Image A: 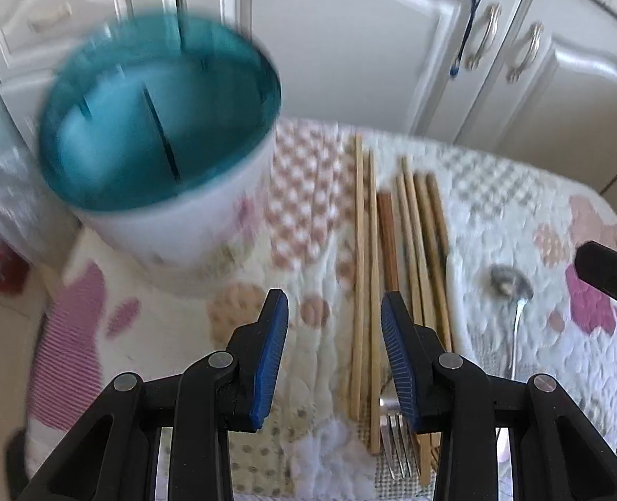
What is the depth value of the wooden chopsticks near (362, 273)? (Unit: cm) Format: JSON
{"value_cm": 22}
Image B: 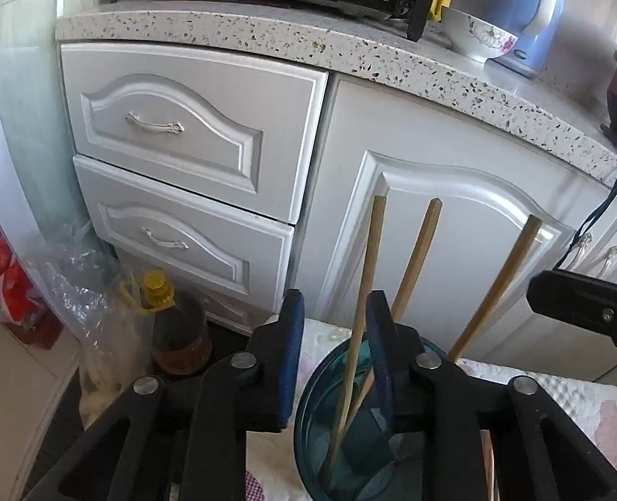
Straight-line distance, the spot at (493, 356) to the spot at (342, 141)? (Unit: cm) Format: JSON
{"value_cm": 56}
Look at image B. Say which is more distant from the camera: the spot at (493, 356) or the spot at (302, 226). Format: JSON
{"value": "spot at (493, 356)"}
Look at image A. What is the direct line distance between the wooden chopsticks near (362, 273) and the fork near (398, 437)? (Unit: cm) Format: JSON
{"value_cm": 11}
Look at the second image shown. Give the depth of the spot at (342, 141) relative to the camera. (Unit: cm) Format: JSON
{"value_cm": 37}
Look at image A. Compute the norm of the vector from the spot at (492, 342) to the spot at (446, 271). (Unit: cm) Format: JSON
{"value_cm": 7}
